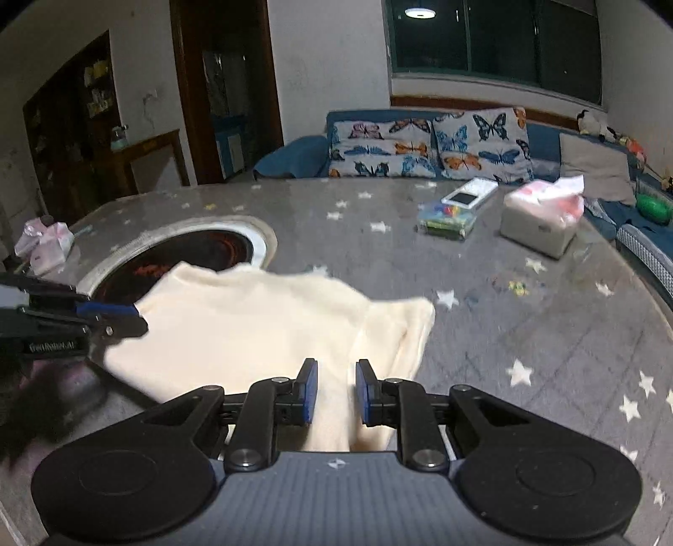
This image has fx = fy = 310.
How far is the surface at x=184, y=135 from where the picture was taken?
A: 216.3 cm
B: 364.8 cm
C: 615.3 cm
A
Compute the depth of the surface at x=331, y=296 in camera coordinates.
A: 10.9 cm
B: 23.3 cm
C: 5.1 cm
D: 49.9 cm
B
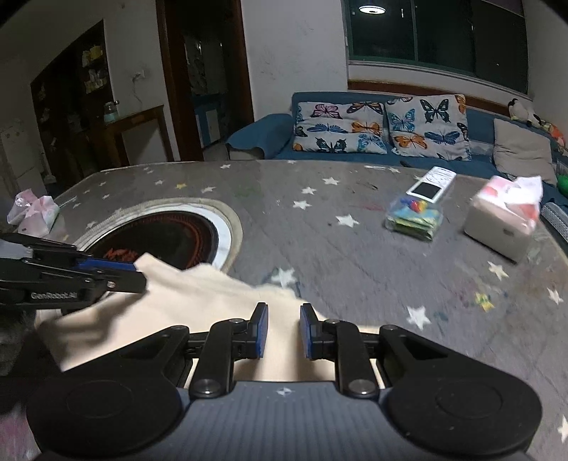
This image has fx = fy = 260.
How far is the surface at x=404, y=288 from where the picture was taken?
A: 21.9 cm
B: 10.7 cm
A
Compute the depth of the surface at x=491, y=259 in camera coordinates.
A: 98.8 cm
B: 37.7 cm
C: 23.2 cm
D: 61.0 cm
C
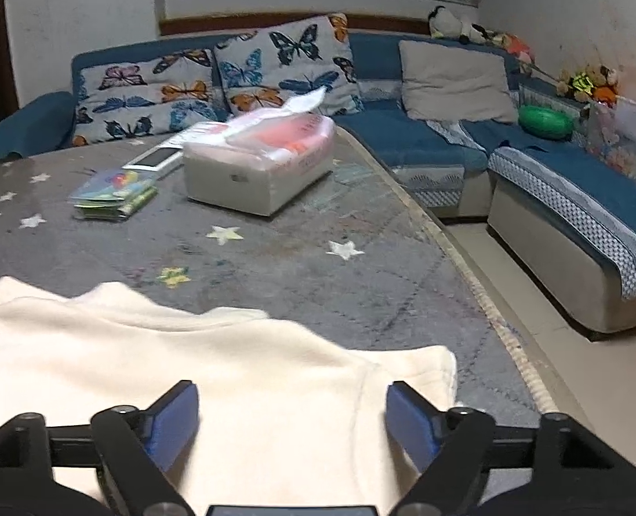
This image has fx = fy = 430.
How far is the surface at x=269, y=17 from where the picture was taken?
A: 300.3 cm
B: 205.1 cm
B
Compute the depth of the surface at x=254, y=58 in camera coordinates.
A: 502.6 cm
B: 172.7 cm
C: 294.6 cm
B
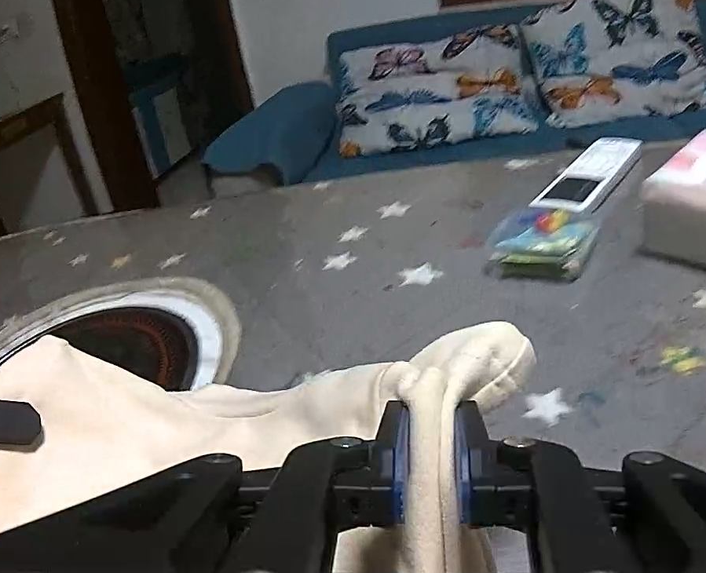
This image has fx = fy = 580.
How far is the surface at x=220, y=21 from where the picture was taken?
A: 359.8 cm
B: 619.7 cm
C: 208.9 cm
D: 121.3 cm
C
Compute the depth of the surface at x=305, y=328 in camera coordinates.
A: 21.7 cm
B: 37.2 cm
B
